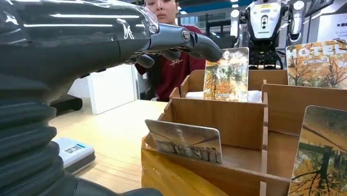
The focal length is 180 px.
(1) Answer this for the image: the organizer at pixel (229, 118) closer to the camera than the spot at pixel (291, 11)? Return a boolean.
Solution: True
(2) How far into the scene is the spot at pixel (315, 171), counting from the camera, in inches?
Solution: About 3.7 in.
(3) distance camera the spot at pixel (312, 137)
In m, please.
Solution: About 0.096 m.
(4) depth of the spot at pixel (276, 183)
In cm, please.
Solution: About 10.2 cm.
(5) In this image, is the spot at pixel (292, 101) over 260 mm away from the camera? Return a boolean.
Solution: False
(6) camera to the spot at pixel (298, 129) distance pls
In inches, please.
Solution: About 6.7 in.
